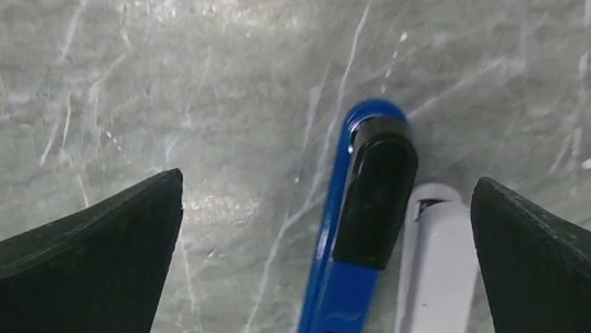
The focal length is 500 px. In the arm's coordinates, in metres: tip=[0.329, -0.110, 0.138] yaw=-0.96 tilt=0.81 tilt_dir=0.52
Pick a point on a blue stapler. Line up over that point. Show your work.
Blue stapler: pixel (376, 159)
Going straight down, the gripper lands at: (314, 140)
Error right in the picture ≈ 0.025 m
Error up in the picture ≈ -0.001 m
Picture right, in the arm's axes = (cos(yaw), sin(yaw)) = (cos(-0.96), sin(-0.96)) = (0.574, -0.819)
Picture up, in the arm's axes = (-sin(yaw), cos(yaw)) = (0.819, 0.574)
Move = error right × picture right + error up × picture up = 0.025 × (0.574, -0.819) + (-0.001) × (0.819, 0.574) = (0.014, -0.021) m
New position = tip + move = (0.329, -0.110) + (0.014, -0.021) = (0.343, -0.131) m
Length of the move = √(0.014² + (-0.021)²) = 0.025 m
Lined up before moving (within 0.02 m)? 0.025 ≥ 0.02, so no
